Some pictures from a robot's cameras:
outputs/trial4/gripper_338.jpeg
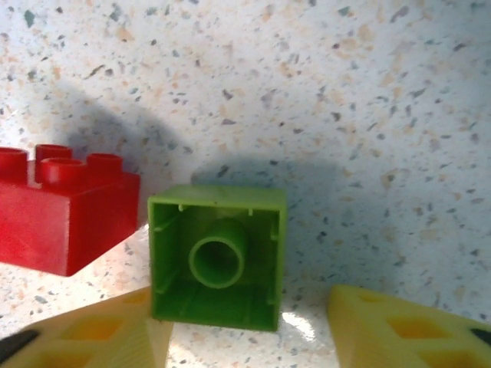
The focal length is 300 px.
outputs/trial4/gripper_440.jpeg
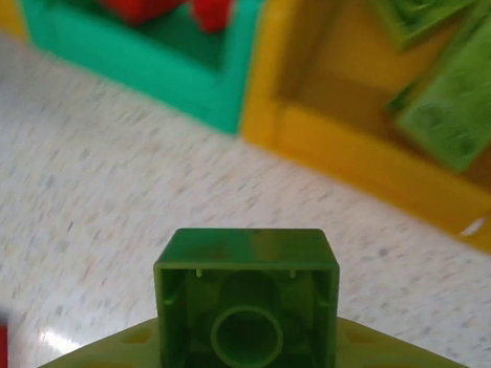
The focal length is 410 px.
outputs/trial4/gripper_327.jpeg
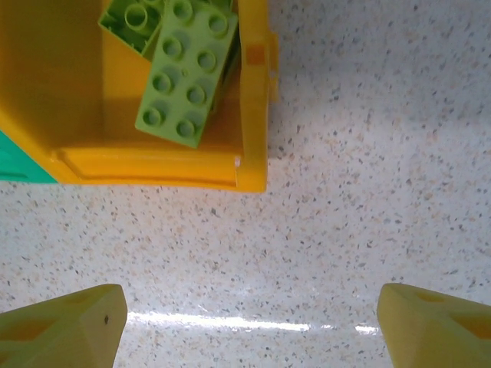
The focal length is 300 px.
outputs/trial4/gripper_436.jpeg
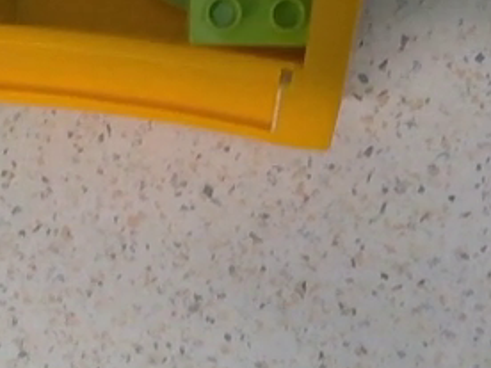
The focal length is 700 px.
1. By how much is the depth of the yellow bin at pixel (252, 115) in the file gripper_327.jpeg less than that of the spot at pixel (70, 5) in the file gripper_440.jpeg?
8.6 cm.
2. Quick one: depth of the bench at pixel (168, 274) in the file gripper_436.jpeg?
22.8 cm.
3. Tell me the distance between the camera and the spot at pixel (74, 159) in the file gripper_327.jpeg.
15.3 cm.
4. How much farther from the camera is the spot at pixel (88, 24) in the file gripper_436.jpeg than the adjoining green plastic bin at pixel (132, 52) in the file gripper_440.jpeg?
3.8 cm.
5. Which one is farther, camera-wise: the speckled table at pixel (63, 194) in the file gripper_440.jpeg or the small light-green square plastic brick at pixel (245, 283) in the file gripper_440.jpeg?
The speckled table.
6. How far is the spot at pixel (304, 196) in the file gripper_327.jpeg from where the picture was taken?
18.6 cm.
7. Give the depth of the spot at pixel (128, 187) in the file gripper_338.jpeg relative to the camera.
8.6 cm.
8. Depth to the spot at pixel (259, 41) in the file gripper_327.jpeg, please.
10.5 cm.
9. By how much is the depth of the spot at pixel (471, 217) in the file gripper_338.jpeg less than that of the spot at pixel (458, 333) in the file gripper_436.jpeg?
13.4 cm.
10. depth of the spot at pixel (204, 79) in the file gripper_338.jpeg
8.5 cm.
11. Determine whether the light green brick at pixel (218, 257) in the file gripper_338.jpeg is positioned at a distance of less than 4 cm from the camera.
No.
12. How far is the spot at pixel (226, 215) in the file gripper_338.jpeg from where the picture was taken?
8.8 cm.
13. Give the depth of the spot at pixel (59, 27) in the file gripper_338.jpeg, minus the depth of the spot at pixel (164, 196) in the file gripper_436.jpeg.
-13.9 cm.
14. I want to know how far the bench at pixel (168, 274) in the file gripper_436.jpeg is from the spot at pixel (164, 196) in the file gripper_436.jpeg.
2.6 cm.
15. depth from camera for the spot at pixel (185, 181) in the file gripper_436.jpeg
22.6 cm.
